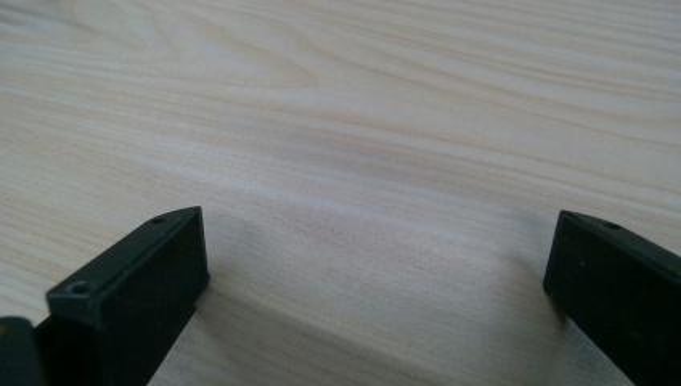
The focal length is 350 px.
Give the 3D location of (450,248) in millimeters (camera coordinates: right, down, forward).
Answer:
(33, 17, 105)

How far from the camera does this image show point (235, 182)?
11.4 centimetres

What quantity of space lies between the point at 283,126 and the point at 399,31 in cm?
6.6

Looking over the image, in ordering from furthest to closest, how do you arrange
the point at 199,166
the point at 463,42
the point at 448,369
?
the point at 463,42
the point at 199,166
the point at 448,369

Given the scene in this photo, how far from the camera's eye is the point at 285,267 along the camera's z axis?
10.2cm

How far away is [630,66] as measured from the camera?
135 mm

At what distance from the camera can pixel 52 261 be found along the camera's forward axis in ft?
0.337

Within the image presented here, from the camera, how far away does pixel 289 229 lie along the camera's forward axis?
0.353ft

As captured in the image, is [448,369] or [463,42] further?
[463,42]

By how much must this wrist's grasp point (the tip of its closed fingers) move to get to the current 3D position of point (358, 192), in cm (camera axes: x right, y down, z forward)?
(-0.3, -0.7, 0.0)

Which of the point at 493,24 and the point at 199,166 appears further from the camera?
the point at 493,24

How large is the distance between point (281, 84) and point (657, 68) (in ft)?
0.478

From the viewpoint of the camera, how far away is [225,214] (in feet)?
0.359

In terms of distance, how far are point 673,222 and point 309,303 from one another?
115 millimetres

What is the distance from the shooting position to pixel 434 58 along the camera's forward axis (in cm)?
13.8

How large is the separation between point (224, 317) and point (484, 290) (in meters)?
0.074

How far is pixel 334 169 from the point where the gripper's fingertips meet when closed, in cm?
1.8

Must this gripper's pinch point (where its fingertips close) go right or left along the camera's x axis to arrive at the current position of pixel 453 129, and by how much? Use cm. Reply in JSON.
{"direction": "right", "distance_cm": 3.1}

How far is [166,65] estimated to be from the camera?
0.137 metres

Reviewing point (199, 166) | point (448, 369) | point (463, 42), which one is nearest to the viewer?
point (448, 369)

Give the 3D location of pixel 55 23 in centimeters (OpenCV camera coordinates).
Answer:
(-12.1, -7.2, 14.7)

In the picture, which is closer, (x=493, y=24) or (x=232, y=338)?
(x=232, y=338)

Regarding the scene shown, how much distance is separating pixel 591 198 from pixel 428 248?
2.24 inches

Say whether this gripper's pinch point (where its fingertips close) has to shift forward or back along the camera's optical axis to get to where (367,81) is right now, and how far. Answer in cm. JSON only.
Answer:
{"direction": "forward", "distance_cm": 2.1}

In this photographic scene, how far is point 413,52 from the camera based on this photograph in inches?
5.51

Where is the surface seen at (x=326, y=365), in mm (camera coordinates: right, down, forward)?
(-3, 45, 91)

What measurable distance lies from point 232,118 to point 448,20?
0.100 meters
